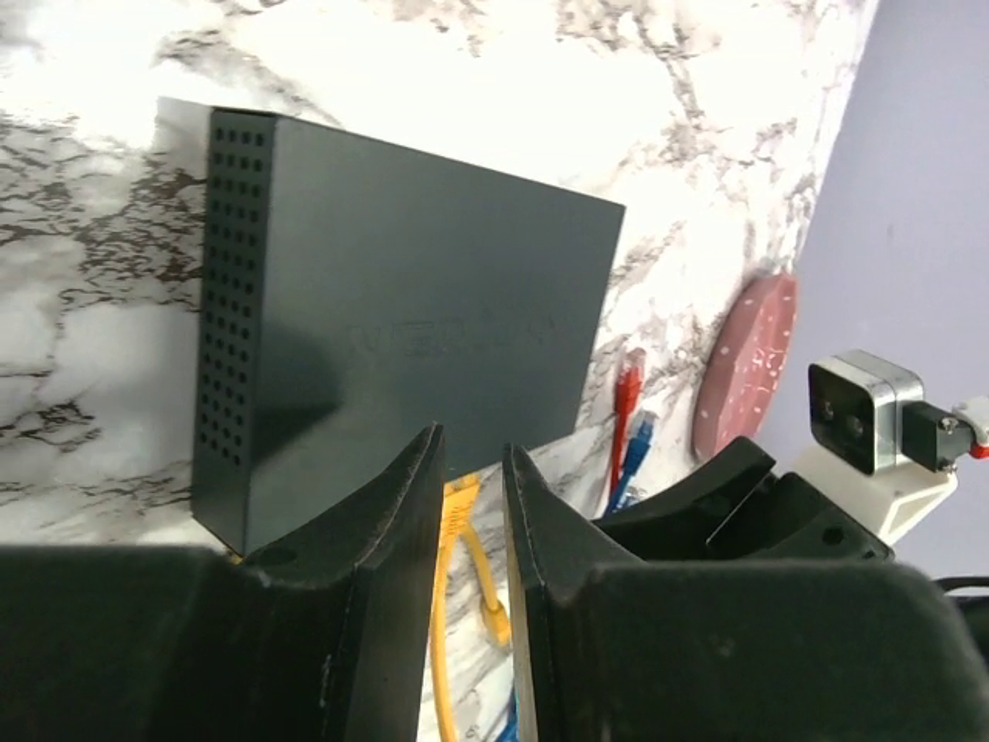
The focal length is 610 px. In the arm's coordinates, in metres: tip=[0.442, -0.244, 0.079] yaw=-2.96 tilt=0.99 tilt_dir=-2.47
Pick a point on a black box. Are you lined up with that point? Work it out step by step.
Black box: pixel (387, 217)
Going straight down, the gripper lands at: (383, 416)
Gap right in the picture ≈ 0.006 m
Gap up in the picture ≈ 0.054 m
Picture right, in the arm's axes = (cos(yaw), sin(yaw)) = (cos(-2.96), sin(-2.96)) = (-0.984, -0.181)
Picture up, in the arm's axes = (-sin(yaw), cos(yaw)) = (0.181, -0.984)
Move = gap right * picture right + gap up * picture up = 0.006 * (-0.984, -0.181) + 0.054 * (0.181, -0.984) = (0.004, -0.054) m
Target = tip + move = (0.442, -0.244) + (0.004, -0.054) = (0.446, -0.298) m
Distance to move = sqrt(0.004^2 + (-0.054)^2) = 0.054 m
Lined up (within 0.02 m)? 0.054 >= 0.02, so no
